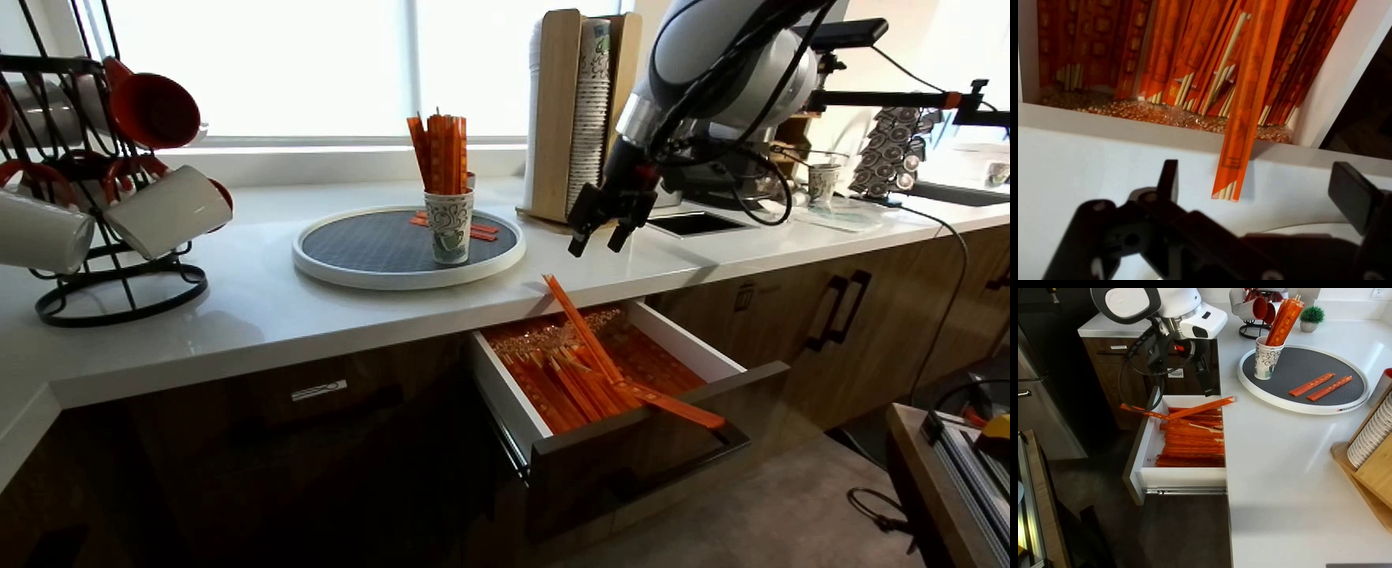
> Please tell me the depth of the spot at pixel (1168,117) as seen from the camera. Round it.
35 centimeters
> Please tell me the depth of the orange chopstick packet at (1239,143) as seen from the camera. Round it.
25 centimeters
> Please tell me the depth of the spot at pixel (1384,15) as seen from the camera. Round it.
28 centimeters
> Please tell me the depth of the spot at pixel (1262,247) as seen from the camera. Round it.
8 centimeters
